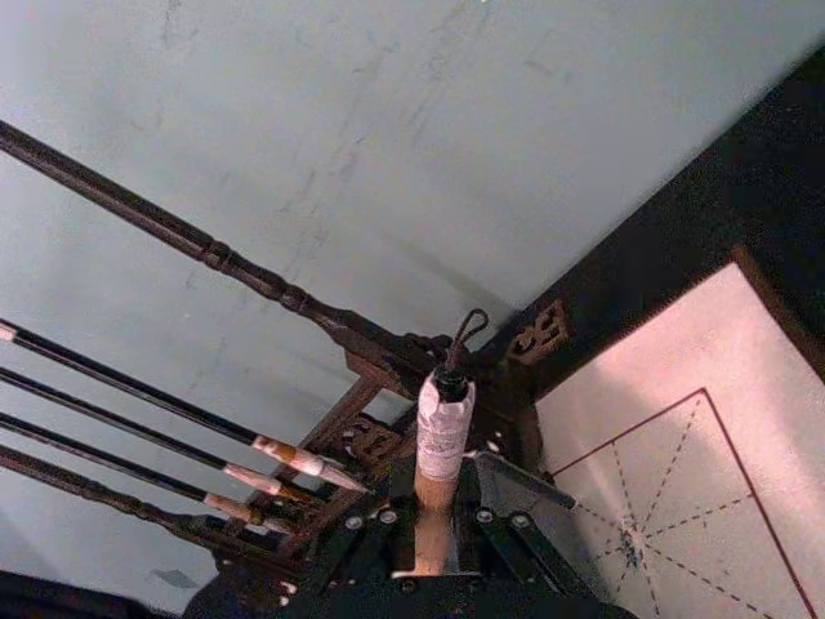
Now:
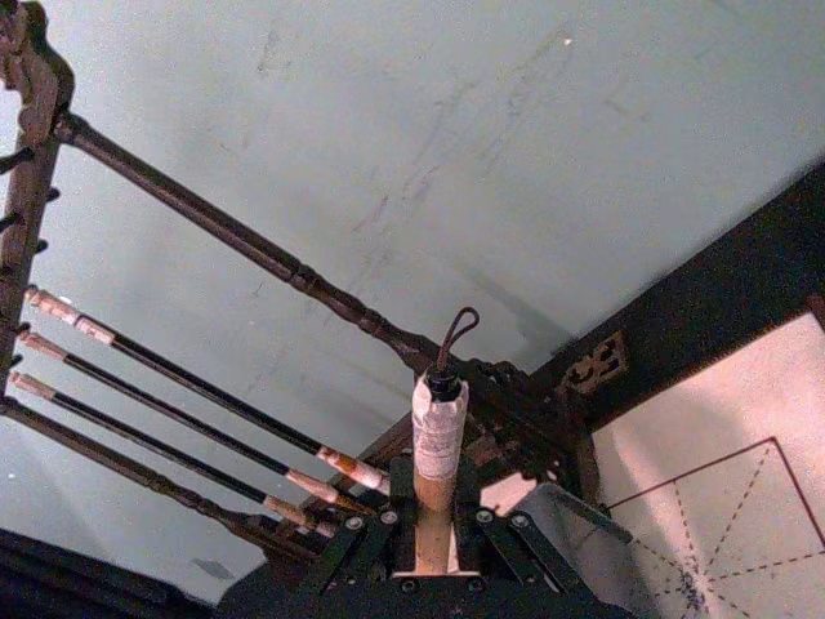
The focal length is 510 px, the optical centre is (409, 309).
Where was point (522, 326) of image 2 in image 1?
[465, 302]
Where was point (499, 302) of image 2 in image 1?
[439, 278]
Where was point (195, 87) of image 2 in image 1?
[95, 60]
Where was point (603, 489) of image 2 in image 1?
[547, 457]
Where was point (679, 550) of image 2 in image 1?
[619, 509]
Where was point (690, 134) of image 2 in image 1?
[614, 93]
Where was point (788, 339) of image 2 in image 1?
[714, 291]
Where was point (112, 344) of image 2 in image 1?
[17, 342]
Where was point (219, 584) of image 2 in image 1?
[183, 594]
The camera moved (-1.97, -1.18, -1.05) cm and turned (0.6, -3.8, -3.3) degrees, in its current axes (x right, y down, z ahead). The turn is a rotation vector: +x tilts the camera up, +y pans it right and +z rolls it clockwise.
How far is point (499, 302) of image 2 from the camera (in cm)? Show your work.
Match in image 1: (439, 278)
Lens distortion: small
With the camera's turn undone = (439, 278) rotated by (-0.6, 3.8, 3.3) degrees = (475, 286)
Shift in x = 475 - 499 = -24 px
Pixels from centre = 475 - 409 = 66 px
Depth = (focal length * move right - pixels from centre * move ahead) / shift = (510 * (-1.97) - 66 * (-1.05)) / (-24) = (-1004.7 - (-69.3)) / (-24) = -935.4 / (-24) = 39.0 cm
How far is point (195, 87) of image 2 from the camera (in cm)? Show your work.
Match in image 1: (95, 60)
Lens distortion: small
With the camera's turn undone = (95, 60) rotated by (-0.6, 3.8, 3.3) degrees = (155, 59)
Shift in x = 155 - 195 = -40 px
Pixels from centre = 155 - 409 = -254 px
Depth = (focal length * move right - pixels from centre * move ahead) / shift = (510 * (-1.97) - (-254) * (-1.05)) / (-40) = (-1004.7 - 266.7) / (-40) = -1271.4 / (-40) = 31.8 cm
